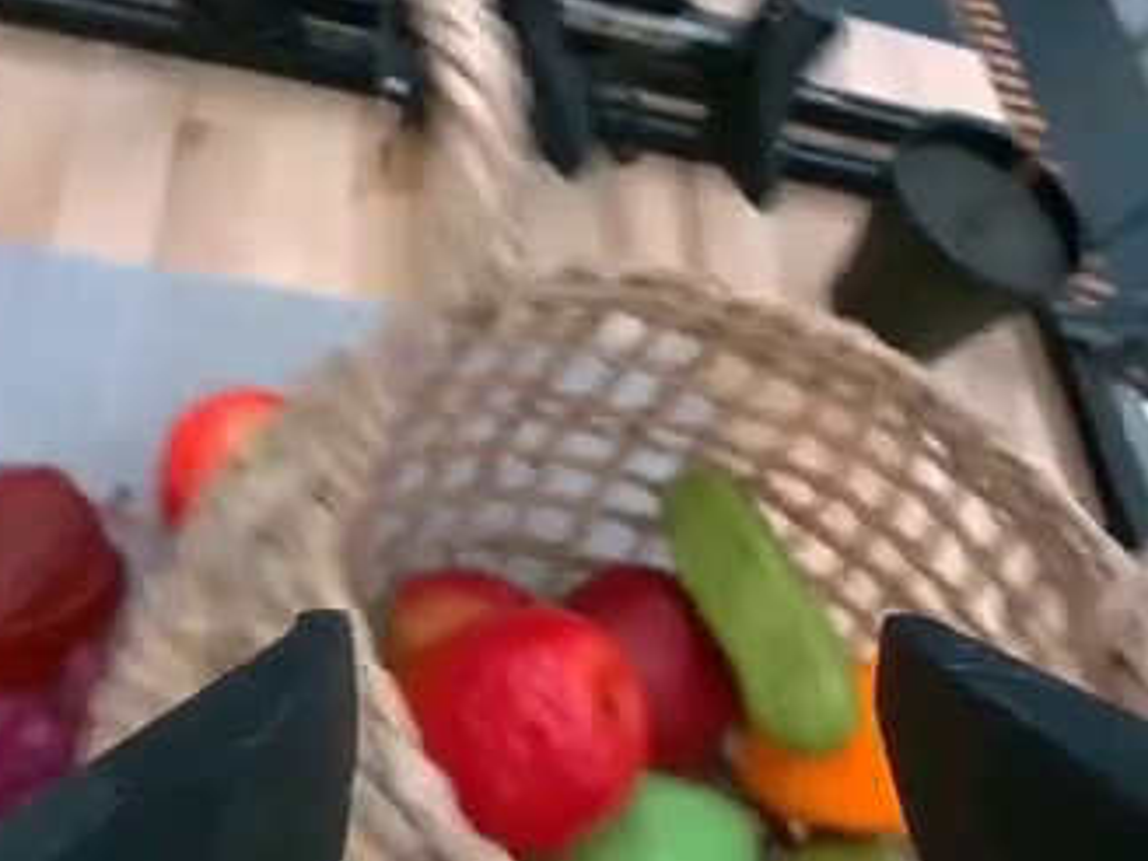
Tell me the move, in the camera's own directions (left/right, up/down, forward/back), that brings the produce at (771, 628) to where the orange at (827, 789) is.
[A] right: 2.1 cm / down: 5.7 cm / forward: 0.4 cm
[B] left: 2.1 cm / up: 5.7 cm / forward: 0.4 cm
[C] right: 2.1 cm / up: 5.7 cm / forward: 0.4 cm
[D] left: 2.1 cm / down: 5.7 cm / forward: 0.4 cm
[A]
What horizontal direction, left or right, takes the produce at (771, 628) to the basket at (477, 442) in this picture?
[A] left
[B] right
[A]
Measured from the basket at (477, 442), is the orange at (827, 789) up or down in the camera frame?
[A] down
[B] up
[A]
